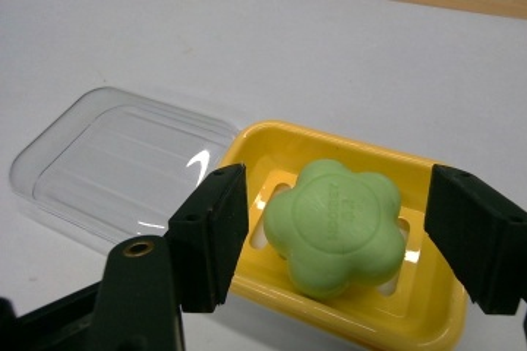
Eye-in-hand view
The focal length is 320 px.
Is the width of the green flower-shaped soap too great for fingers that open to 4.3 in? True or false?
false

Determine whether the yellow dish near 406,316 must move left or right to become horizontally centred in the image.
left

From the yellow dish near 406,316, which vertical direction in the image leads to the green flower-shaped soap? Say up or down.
up

